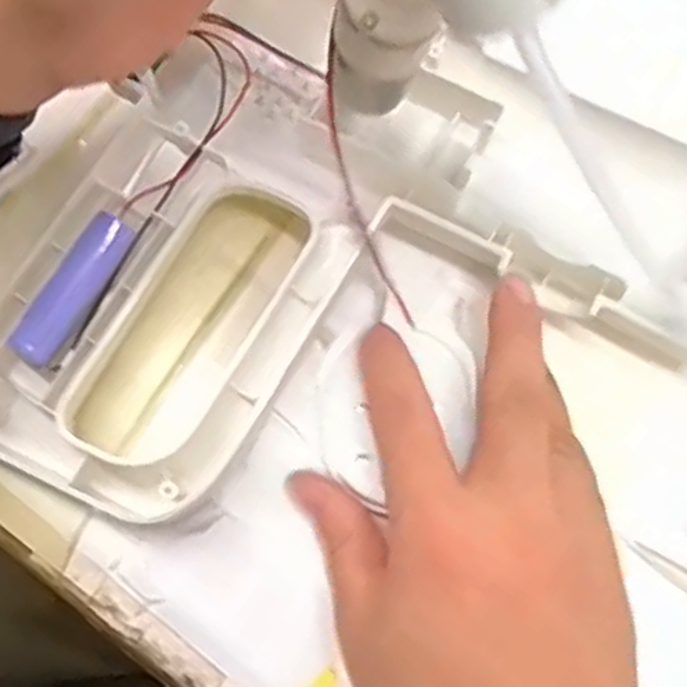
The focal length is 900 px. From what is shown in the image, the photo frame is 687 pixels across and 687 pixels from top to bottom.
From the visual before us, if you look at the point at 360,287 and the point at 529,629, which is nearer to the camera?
the point at 529,629

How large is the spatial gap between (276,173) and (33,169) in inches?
3.36

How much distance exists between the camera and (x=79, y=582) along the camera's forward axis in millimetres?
280

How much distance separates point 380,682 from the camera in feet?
0.766

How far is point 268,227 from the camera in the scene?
30.3 centimetres

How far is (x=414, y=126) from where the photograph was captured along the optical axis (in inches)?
12.29

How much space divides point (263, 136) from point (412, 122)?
53 millimetres

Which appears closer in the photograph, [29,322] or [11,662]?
[29,322]

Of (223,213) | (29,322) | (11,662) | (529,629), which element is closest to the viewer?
(529,629)

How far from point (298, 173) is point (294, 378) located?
6.8 cm

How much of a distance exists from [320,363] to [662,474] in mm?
113

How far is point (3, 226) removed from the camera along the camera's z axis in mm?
299

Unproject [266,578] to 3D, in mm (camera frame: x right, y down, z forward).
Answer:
(-23, 71, 278)

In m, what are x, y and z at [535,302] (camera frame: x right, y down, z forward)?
(0.058, -0.013, 0.275)

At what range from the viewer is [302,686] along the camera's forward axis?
0.271 m

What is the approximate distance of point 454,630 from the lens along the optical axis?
0.222 m

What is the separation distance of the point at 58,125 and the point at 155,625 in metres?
0.168

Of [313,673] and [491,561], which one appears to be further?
[313,673]

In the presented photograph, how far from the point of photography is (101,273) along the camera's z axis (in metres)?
0.272

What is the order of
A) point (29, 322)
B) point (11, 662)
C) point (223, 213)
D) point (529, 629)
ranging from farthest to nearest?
point (11, 662), point (223, 213), point (29, 322), point (529, 629)

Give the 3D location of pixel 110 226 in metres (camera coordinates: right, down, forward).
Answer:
(-0.071, -0.036, 0.271)

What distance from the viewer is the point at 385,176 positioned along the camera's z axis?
0.301 m

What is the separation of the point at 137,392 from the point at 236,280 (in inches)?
1.92
